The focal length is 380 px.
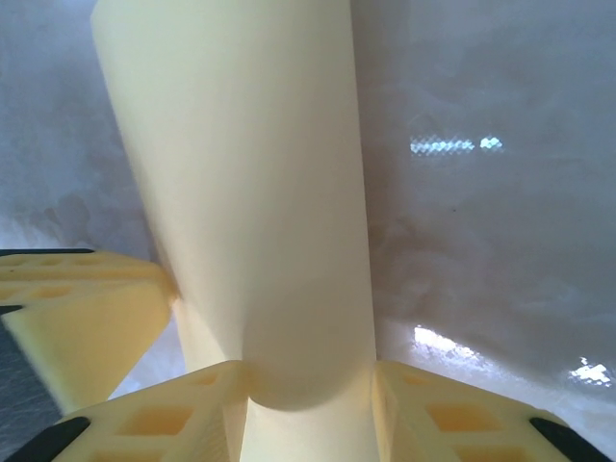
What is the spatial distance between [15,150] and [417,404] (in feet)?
0.69

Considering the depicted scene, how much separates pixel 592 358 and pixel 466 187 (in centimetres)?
4.8

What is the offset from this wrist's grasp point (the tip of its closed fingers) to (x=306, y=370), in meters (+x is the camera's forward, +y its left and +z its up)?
(0.005, 0.001, 0.000)

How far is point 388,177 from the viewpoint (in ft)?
0.32

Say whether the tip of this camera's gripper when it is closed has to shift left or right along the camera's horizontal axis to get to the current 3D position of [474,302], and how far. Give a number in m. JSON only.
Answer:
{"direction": "right", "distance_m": 0.041}

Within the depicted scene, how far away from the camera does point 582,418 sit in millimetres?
90

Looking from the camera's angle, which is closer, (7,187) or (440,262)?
(440,262)

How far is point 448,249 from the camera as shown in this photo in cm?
9.5

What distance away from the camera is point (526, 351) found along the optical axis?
0.302ft

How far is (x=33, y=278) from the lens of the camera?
0.12 metres

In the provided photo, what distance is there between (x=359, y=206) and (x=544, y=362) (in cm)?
5.9

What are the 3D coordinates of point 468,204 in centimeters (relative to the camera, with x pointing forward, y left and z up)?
(8.9, -3.8, 0.7)

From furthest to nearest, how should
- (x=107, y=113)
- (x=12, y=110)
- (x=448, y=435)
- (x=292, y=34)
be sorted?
(x=12, y=110), (x=107, y=113), (x=292, y=34), (x=448, y=435)

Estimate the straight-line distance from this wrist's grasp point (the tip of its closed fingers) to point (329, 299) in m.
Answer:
0.02

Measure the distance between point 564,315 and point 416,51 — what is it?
0.226 feet

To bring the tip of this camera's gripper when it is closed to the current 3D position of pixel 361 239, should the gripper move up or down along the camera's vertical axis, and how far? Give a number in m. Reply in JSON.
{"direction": "up", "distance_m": 0.034}

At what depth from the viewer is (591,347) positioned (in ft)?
0.28

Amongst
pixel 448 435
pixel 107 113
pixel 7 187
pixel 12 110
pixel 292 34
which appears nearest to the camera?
pixel 448 435

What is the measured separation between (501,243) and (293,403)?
67 millimetres

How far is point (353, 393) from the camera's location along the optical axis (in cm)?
10.1

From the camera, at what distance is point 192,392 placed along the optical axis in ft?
0.24

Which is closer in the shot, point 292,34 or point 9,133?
point 292,34

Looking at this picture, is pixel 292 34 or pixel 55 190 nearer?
pixel 292 34

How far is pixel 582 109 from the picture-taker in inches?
2.90

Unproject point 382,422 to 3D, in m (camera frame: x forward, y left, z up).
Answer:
(0.083, -0.016, -0.041)

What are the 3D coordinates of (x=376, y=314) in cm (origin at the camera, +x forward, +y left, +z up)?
(11.0, -2.0, -2.3)

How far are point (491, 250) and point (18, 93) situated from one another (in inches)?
7.93
